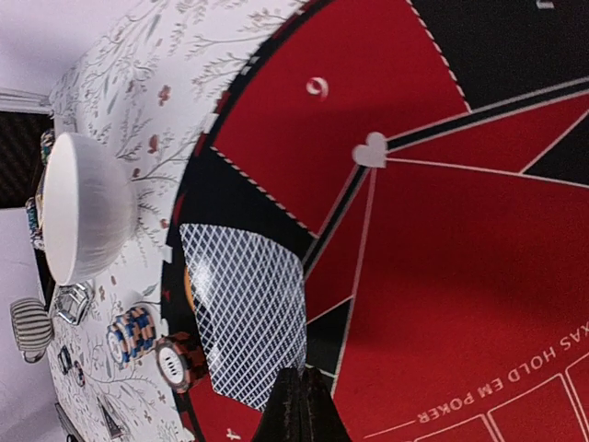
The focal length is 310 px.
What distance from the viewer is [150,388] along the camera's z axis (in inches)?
9.25

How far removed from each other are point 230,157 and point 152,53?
0.522ft

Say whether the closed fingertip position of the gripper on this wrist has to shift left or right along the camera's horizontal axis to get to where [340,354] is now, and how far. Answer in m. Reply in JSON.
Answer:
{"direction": "right", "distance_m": 0.020}

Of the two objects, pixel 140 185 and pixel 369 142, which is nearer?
pixel 369 142

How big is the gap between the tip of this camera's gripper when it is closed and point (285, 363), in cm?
0.7

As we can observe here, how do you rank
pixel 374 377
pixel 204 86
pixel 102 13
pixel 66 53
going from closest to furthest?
pixel 374 377
pixel 204 86
pixel 102 13
pixel 66 53

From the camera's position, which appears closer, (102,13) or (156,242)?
(156,242)

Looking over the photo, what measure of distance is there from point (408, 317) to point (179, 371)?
0.480 feet

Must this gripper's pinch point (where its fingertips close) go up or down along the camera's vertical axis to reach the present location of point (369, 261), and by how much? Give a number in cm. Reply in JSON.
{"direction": "up", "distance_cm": 3.5}

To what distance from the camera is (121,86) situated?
0.265 meters

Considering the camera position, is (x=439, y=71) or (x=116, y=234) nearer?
(x=439, y=71)

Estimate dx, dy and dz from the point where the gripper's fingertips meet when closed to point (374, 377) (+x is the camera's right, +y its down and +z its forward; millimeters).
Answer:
(34, 19, 34)

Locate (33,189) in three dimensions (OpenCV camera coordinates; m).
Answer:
(-0.415, -0.048, 0.374)

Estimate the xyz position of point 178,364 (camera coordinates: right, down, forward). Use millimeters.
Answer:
(-76, 93, 177)

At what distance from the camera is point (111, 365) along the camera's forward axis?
0.281 m

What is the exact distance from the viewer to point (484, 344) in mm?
102

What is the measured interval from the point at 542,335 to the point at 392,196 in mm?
85

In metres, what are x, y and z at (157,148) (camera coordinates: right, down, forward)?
(-0.105, -0.054, 0.219)

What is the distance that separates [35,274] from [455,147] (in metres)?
0.793

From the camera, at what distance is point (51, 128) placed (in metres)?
0.319

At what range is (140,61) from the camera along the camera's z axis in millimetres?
247

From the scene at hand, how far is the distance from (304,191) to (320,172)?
12 millimetres

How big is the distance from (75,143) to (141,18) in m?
0.181

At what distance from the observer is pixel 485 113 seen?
103 mm

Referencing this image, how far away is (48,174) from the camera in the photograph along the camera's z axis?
0.219 metres

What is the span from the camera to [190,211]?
7.58 inches

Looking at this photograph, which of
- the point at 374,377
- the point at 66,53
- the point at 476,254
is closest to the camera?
the point at 476,254
